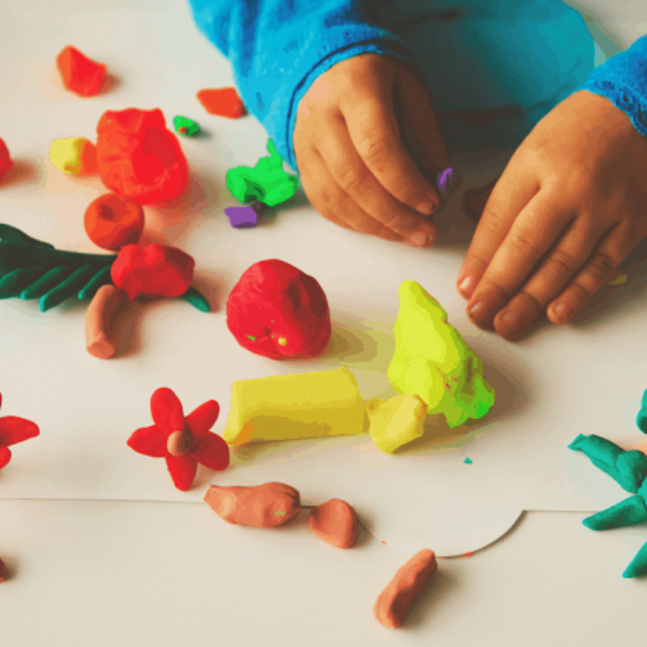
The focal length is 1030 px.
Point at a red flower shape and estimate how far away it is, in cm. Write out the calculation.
Position in the image: (181, 437)
Edge pixels: (151, 413), (223, 469)
Apparent span = √((223 − 151)² + (469 − 413)²) = 91 px
Actual span ≈ 2.9 cm
Depth = focal length × actual span ÷ apparent span = 1030 × 2.9 ÷ 91 = 32.8 cm
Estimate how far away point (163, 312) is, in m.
0.380
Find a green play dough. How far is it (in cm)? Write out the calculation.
Position in the image: (436, 361)
Edge pixels: (399, 289), (468, 419)
Apparent span = √((468 − 399)² + (419 − 289)²) = 147 px
Actual span ≈ 4.9 cm
Depth = focal length × actual span ÷ apparent span = 1030 × 4.9 ÷ 147 = 34.3 cm
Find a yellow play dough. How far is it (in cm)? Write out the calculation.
Position in the image: (295, 407)
Edge pixels: (229, 414), (362, 400)
Apparent span = √((362 − 229)² + (414 − 400)²) = 134 px
Actual span ≈ 4.4 cm
Depth = focal length × actual span ÷ apparent span = 1030 × 4.4 ÷ 134 = 33.8 cm
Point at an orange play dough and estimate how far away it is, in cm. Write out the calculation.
Position in the image: (255, 503)
Edge pixels: (204, 499), (299, 505)
Apparent span = √((299 − 204)² + (505 − 499)²) = 95 px
Actual span ≈ 3.0 cm
Depth = focal length × actual span ÷ apparent span = 1030 × 3.0 ÷ 95 = 32.5 cm
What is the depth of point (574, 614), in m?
0.310
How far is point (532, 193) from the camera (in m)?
0.379
